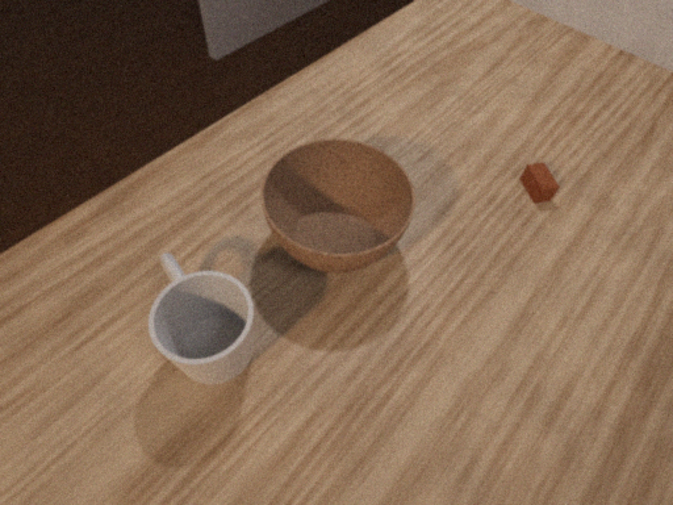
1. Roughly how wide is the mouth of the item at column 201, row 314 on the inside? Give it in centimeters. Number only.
6.4
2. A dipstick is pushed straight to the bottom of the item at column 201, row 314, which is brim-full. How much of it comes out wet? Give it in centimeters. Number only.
5.8
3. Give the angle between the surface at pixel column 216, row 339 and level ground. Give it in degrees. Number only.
0
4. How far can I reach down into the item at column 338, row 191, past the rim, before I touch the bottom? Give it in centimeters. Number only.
6.2
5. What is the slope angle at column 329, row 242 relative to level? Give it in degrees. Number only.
0
